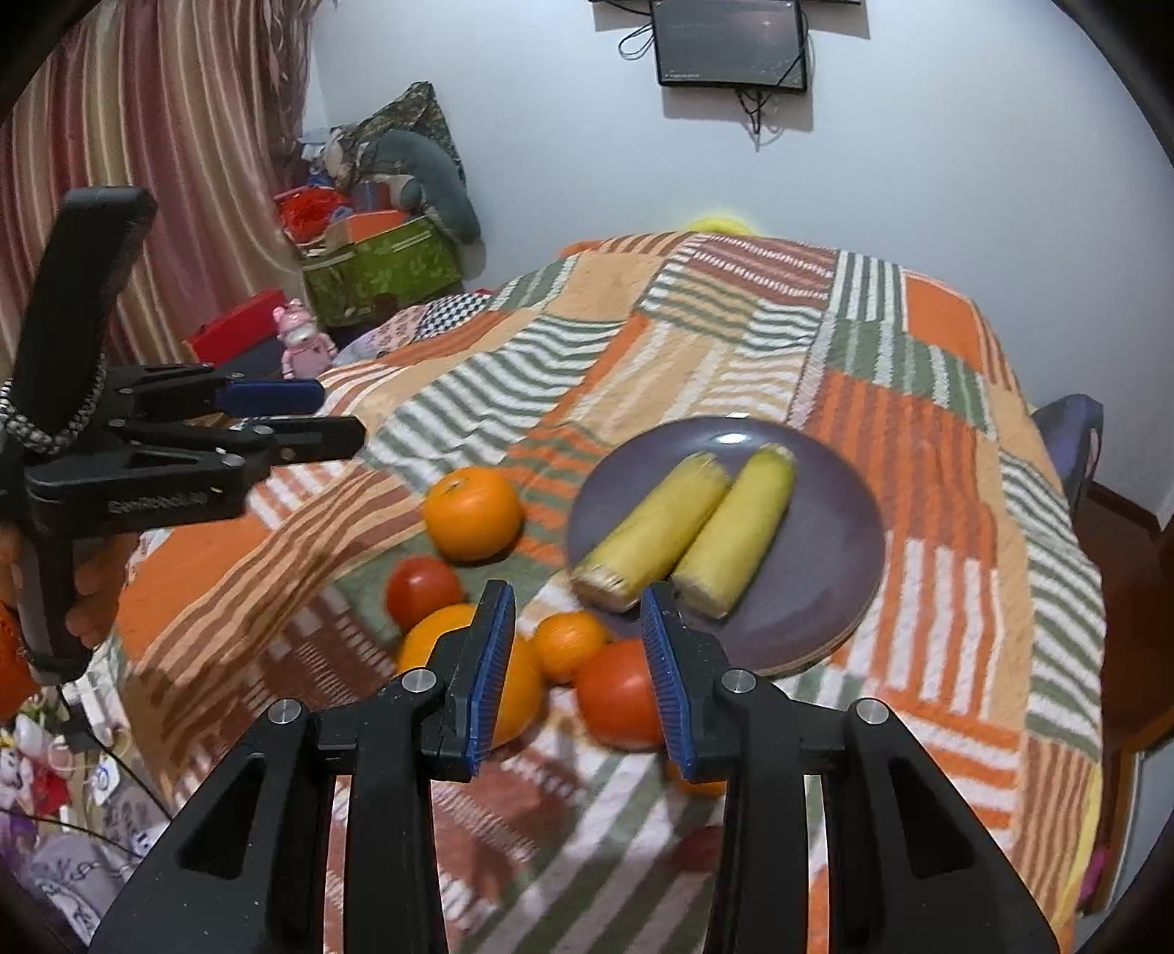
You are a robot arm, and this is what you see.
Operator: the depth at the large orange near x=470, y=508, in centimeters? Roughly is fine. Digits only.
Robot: 27
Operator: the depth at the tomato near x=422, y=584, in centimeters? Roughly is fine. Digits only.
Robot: 23
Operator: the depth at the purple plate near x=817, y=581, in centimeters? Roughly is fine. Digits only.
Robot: 22
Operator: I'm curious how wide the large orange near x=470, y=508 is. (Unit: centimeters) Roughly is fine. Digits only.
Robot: 6
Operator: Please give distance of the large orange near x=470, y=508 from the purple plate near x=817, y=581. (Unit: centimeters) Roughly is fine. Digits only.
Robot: 20
